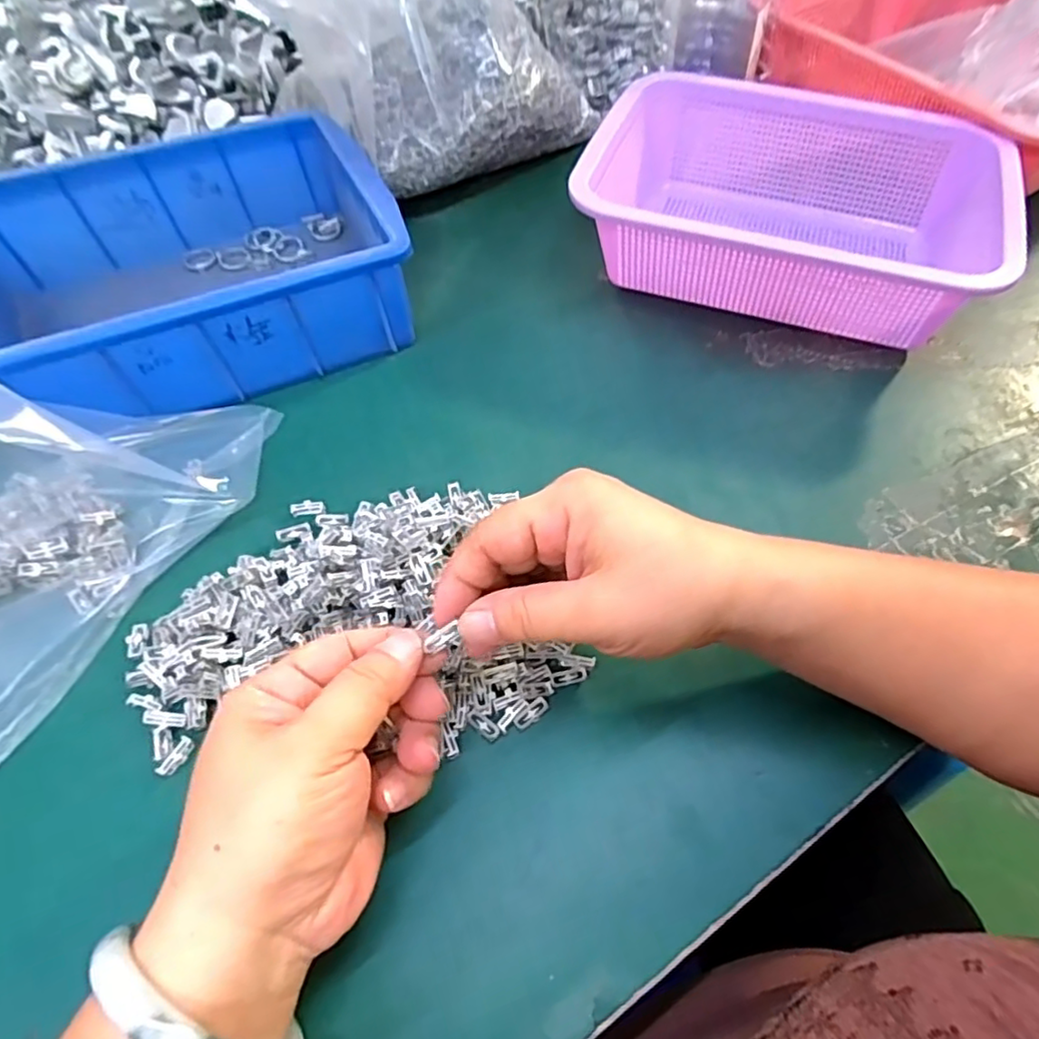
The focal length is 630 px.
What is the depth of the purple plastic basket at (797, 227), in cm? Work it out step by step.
Edge pixels: (572, 170), (1025, 259)
Real size ≈ 32.1 cm
Size in the image = sqrt((1025 - 572)^2 + (259 - 170)^2) = 462 px
Depth = focal length * real size / size in the image = 630 * 32.1 / 462 = 43.8 cm
